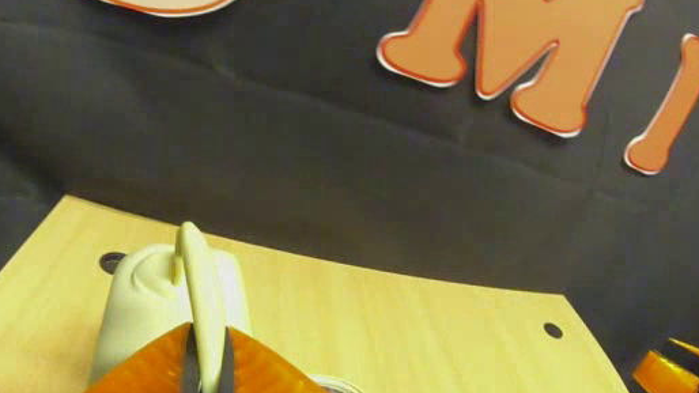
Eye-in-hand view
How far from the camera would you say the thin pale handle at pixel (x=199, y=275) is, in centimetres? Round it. Approximately 14 cm.
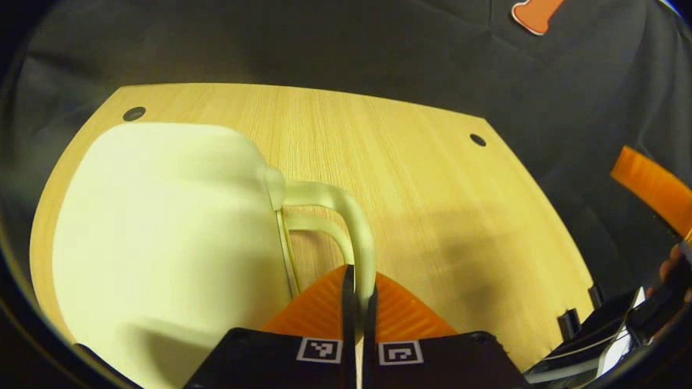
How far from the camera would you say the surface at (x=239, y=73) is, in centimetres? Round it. Approximately 47 cm.
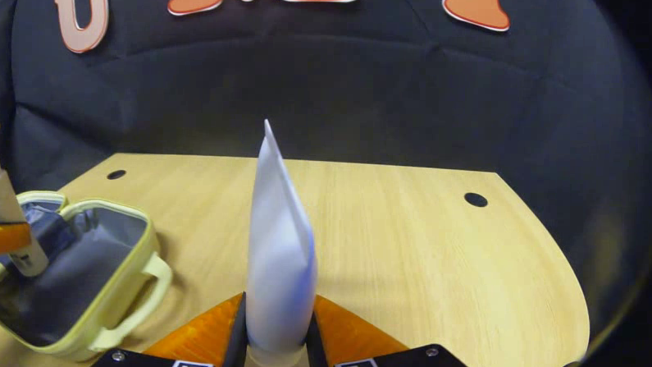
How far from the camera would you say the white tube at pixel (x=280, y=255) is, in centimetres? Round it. Approximately 9 cm.
